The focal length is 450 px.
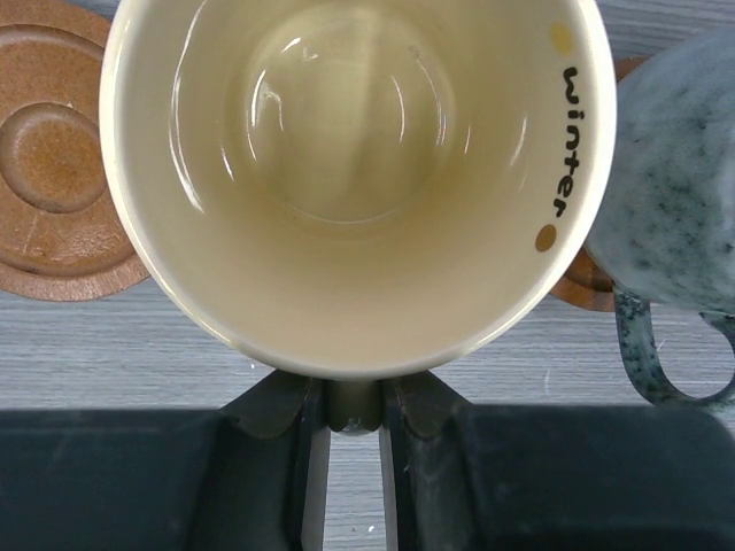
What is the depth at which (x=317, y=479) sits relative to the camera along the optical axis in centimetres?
8.4

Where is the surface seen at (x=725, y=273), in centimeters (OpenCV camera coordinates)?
(9.9, -0.2, 12.2)

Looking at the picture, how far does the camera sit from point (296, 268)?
11.6 cm

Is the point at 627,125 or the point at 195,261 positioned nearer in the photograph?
the point at 195,261

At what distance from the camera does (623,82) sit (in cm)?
15.8

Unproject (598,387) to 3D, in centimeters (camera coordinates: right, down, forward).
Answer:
(12.2, 5.5, 23.0)

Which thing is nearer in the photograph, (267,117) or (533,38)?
(533,38)

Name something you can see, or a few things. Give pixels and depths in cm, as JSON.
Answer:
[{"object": "grey-green cup", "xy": [678, 172], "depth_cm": 12.4}, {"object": "cream-yellow cup", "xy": [356, 172], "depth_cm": 14.5}, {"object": "brown coaster", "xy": [57, 195], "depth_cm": 17.3}]

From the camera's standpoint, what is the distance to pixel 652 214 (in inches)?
5.25

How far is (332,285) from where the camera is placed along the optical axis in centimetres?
11.2

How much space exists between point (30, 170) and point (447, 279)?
0.543 ft

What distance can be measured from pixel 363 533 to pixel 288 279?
0.590ft

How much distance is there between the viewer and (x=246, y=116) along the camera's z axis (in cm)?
13.0

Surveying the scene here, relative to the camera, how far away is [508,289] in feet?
0.297

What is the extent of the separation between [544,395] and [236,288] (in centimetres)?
18.5

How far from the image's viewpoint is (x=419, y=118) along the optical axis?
0.462 feet

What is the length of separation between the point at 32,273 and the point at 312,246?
0.124 m

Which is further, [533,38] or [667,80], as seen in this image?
[667,80]
